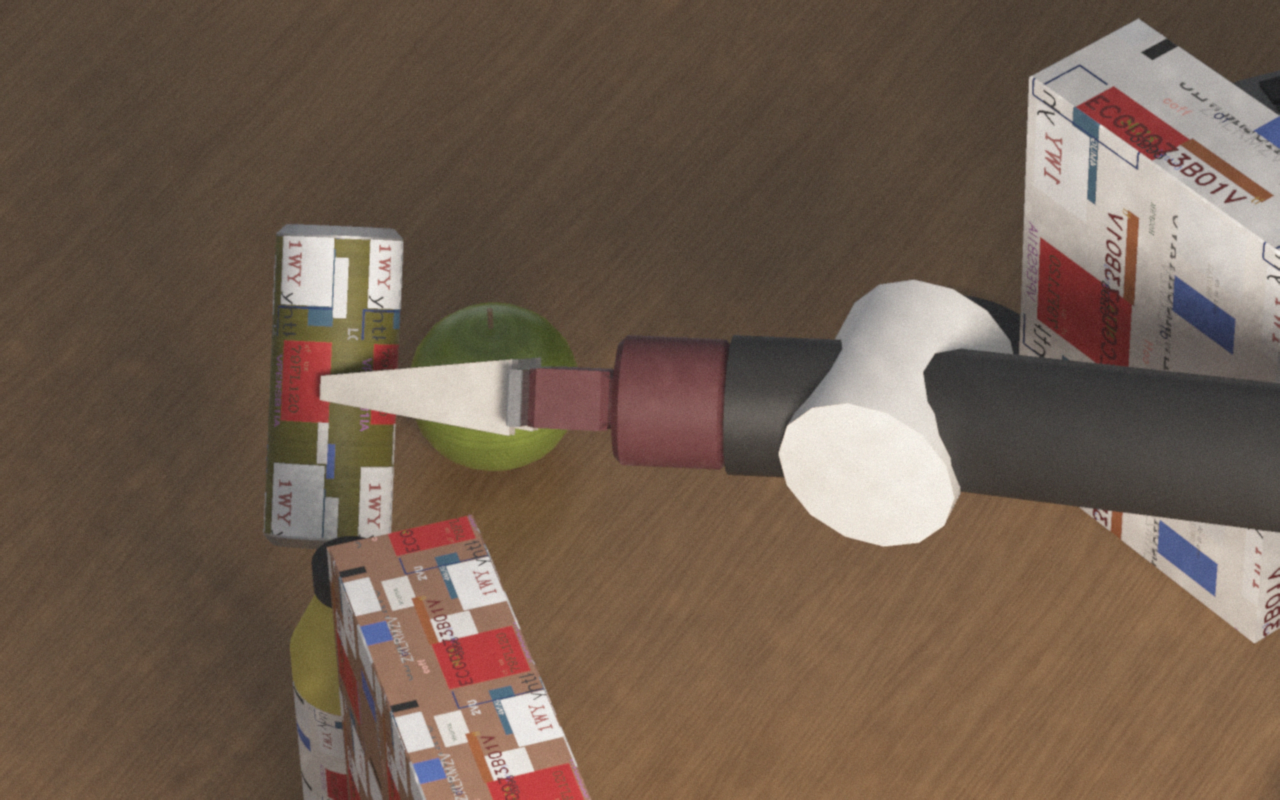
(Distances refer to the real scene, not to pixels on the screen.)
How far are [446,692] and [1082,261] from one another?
0.420 metres

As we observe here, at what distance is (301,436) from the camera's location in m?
2.129

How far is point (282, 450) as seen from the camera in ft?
7.003

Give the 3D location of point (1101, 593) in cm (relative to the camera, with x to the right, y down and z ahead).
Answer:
(20.1, 8.4, 224.1)

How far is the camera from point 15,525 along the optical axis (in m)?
2.288

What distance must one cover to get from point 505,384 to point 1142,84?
0.299 m

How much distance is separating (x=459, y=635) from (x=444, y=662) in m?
0.015

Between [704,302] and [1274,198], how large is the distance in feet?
1.226

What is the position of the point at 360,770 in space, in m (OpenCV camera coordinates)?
(-0.109, 0.145, 2.010)

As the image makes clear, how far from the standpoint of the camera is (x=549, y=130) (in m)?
2.488

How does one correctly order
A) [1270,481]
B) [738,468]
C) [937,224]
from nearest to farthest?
[1270,481] → [738,468] → [937,224]

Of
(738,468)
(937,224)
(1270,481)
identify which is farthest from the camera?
(937,224)

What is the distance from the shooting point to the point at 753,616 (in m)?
2.235

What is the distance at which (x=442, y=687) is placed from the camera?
190.9cm

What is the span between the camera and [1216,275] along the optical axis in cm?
211.4

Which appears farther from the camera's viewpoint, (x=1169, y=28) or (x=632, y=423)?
(x=1169, y=28)

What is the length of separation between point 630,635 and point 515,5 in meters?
0.452

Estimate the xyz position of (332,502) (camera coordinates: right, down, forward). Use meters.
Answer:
(-0.127, 0.042, 2.127)

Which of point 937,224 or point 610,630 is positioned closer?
point 610,630

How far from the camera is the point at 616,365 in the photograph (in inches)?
83.43

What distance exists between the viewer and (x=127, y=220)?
8.019 feet

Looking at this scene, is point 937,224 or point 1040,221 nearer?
point 1040,221

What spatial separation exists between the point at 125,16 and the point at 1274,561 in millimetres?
695
